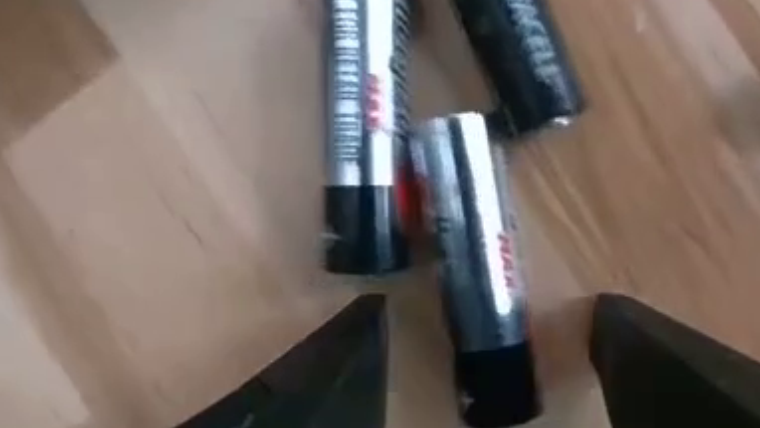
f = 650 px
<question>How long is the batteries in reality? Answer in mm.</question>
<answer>50 millimetres</answer>
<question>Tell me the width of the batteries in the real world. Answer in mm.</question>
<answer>13 millimetres</answer>
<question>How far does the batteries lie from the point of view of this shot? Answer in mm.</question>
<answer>100 millimetres</answer>
